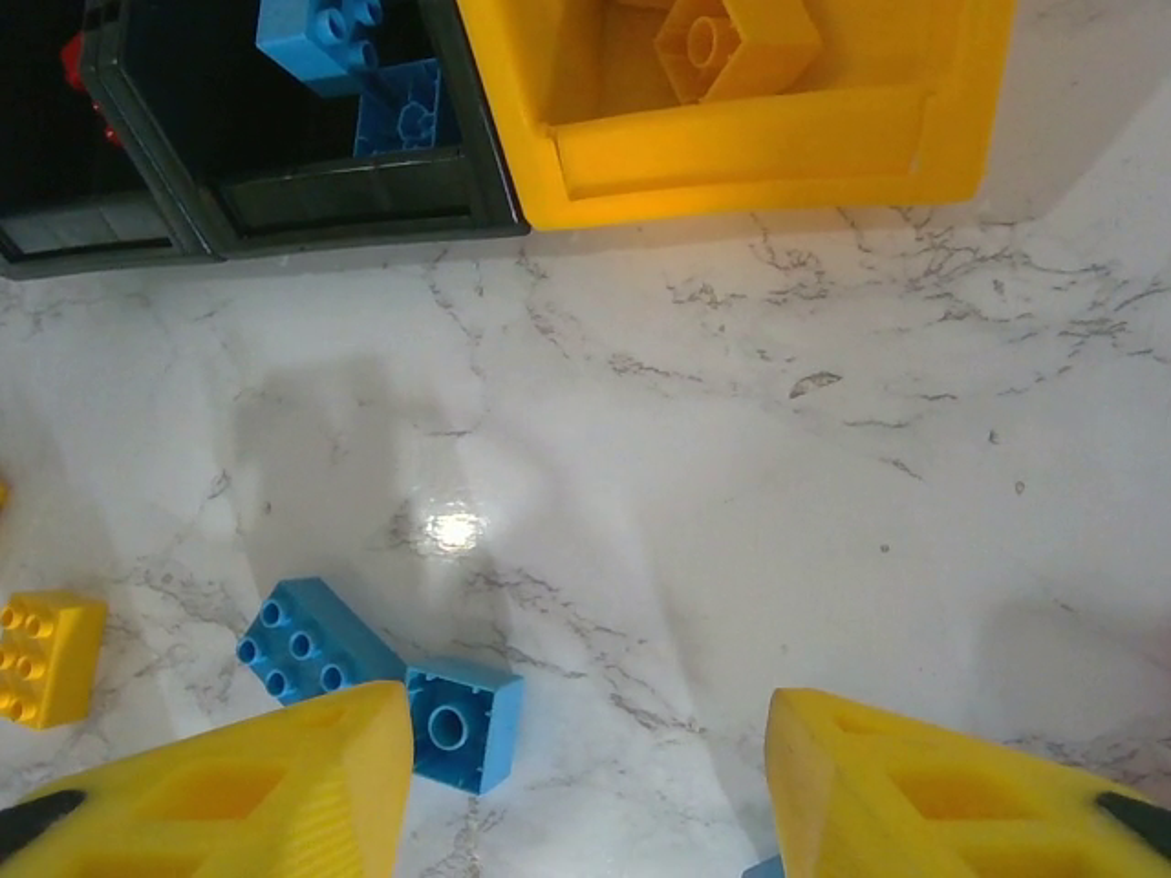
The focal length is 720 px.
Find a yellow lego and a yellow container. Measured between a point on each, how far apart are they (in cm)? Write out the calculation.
Yellow lego: pixel (50, 644), depth: about 27.8 cm
Yellow container: pixel (818, 72), depth: about 21.5 cm
Offset across the image: about 33.7 cm
Depth offset = 27.8 - 21.5 = 6.3 cm
Straight-line distance = sqrt(offset across the image^2 + depth offset^2) = sqrt(33.7^2 + 6.3^2) = 34.3 cm
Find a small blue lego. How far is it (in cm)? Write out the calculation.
Location: (319, 37)
Edge pixels: (258, 48), (374, 48)
Size in pixels = 374 - 258 = 116 px
True size: about 3.5 cm
Distance from the camera = focal length * true size / size in pixels = 720 * 3.5 / 116 = 21.7 cm
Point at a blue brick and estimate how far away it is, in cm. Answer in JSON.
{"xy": [306, 644], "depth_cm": 23.6}
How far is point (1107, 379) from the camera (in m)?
0.183
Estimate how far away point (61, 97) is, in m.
0.310
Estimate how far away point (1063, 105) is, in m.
0.194
